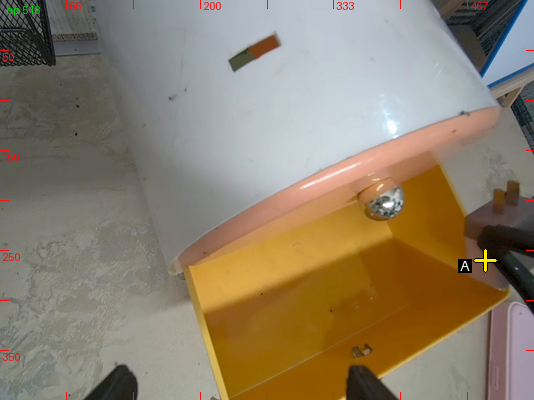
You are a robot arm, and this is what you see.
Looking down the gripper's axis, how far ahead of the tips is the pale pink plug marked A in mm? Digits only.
92
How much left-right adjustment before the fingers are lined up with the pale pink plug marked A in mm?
right: 162
